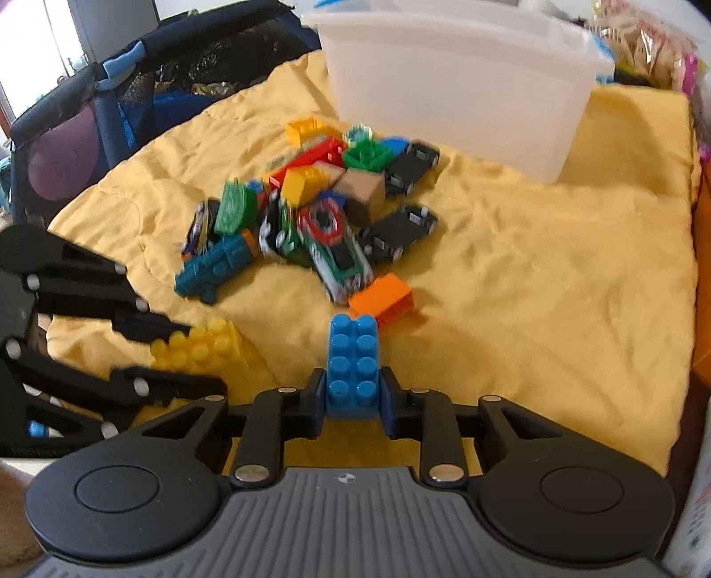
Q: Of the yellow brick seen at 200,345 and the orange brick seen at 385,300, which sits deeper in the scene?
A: the orange brick
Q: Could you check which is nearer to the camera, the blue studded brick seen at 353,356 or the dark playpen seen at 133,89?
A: the blue studded brick
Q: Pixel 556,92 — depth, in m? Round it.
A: about 0.17 m
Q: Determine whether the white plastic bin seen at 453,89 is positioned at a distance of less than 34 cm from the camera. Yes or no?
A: yes
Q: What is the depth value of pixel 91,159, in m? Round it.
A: about 0.58 m
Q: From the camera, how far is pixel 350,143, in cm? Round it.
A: about 28 cm
